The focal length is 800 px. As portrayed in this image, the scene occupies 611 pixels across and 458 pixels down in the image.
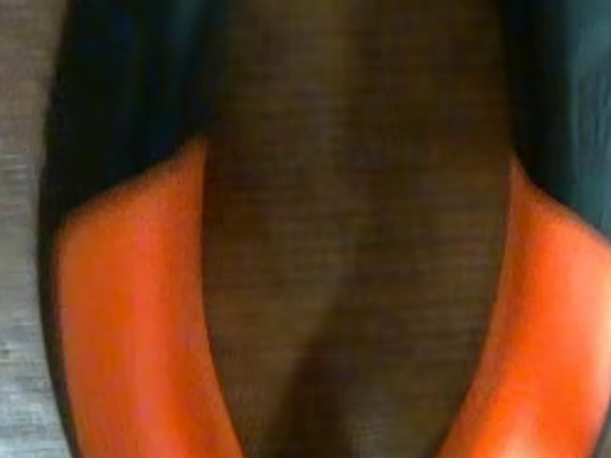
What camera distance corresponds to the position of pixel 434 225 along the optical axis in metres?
0.082

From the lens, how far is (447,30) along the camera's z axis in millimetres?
76

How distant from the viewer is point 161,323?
0.228 ft

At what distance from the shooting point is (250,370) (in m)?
0.088

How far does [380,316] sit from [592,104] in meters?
0.034

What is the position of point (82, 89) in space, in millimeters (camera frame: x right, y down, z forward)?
(-17, -11, 66)

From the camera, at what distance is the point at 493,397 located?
70 mm

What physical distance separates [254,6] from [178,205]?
2.1 centimetres

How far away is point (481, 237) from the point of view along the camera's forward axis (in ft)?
0.269

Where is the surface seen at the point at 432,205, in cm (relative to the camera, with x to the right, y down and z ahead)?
(1.3, -0.2, 8.1)

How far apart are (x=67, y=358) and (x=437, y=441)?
42mm

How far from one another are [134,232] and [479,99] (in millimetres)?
35

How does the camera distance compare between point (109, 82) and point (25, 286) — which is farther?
point (25, 286)

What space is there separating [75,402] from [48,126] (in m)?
0.027

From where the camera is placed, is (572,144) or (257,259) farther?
(257,259)

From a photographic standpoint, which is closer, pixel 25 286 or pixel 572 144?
pixel 572 144

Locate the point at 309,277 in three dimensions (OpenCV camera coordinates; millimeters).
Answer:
(1, 5, 84)

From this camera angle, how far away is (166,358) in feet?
0.230

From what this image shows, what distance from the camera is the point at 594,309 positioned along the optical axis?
6.4cm

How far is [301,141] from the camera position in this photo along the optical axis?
0.263 ft
